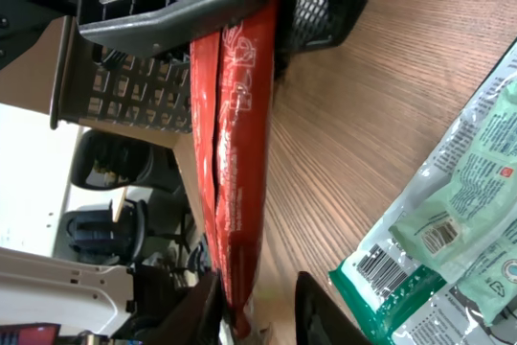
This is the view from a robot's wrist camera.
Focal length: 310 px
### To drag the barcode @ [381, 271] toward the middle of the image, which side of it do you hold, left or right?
left

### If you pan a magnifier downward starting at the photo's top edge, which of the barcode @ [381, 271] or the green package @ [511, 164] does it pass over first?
the green package

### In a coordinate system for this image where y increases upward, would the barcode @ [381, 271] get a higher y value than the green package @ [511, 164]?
no

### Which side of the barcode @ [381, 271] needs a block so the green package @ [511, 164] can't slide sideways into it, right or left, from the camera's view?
right

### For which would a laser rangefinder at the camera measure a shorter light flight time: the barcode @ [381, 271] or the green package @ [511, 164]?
the green package

